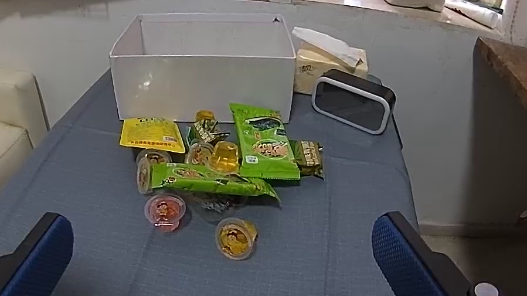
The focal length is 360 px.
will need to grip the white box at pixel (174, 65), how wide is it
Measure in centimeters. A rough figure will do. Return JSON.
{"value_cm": 28}

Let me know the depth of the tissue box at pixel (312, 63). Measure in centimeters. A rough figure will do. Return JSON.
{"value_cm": 63}

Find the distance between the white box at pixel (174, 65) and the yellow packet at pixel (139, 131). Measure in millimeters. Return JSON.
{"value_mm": 112}

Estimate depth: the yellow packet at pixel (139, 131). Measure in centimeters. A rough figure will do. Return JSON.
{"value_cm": 52}

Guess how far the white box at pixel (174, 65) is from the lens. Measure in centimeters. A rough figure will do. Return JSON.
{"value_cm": 54}

